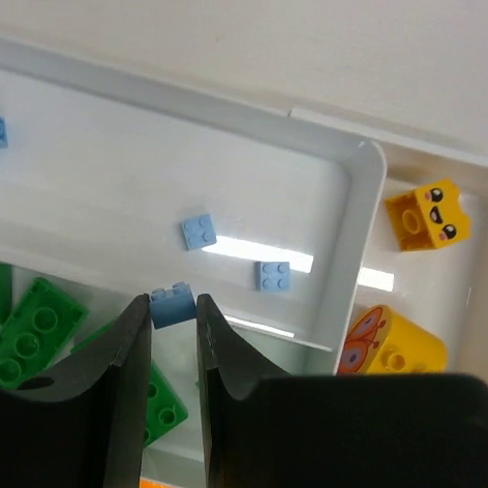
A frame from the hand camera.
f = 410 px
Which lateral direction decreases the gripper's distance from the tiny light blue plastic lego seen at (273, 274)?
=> right
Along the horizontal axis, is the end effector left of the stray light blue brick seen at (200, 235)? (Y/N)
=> Y
